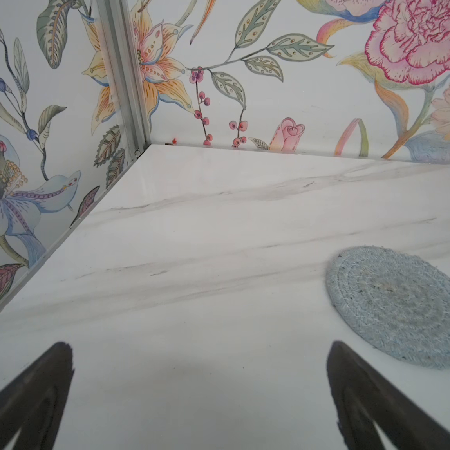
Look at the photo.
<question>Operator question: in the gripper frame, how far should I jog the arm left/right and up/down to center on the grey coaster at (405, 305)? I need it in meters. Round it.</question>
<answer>Move the gripper 0.17 meters right and 0.07 meters down.</answer>
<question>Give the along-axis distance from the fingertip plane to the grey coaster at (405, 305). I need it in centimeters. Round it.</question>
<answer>9 centimeters.</answer>
